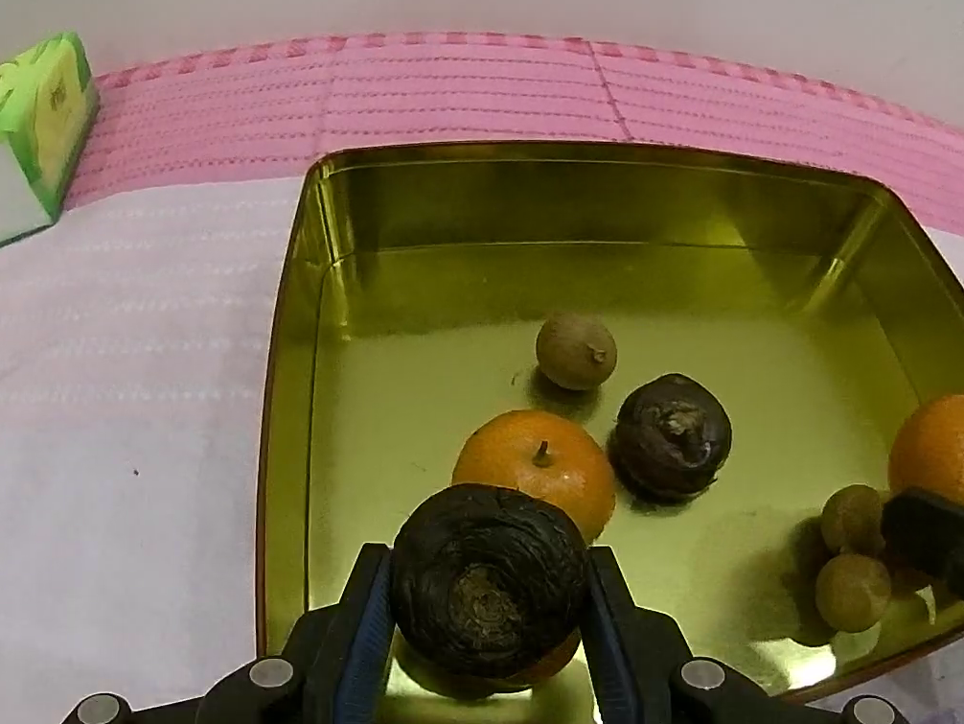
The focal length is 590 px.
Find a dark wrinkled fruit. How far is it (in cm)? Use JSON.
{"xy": [489, 565], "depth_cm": 10.4}
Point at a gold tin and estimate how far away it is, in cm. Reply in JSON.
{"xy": [792, 288], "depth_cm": 22.4}
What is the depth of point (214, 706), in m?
0.069
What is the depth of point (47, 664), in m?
0.131
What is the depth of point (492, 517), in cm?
10.7
